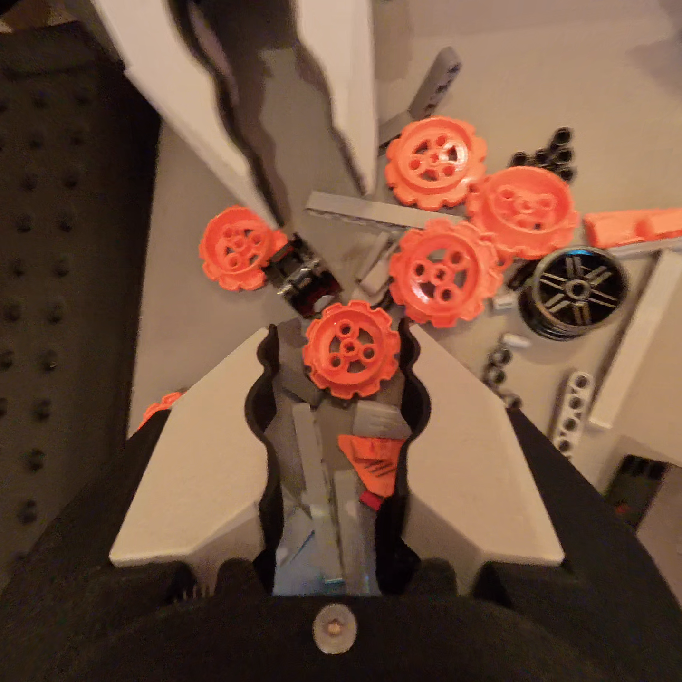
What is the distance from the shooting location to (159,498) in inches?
2.68

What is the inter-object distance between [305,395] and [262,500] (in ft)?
0.30

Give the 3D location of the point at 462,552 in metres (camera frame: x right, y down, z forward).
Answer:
(0.020, 0.036, 0.062)

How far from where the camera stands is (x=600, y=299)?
135 mm

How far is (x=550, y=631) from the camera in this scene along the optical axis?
0.05 m

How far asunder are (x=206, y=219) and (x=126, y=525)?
0.520 feet

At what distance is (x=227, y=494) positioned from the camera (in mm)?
69

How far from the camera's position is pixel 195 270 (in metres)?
0.19

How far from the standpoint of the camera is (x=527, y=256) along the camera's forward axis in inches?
5.69

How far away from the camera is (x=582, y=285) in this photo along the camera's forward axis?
0.445 feet

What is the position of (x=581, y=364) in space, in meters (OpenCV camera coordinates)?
(0.092, 0.010, 0.146)

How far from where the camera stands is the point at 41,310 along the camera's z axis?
0.574 feet

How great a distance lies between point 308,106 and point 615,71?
130mm

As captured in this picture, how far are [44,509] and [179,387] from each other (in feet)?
0.24

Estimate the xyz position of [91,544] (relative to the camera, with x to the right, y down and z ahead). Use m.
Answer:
(-0.041, 0.034, 0.060)

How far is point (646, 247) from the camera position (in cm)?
14.6

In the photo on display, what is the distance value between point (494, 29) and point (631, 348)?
150mm
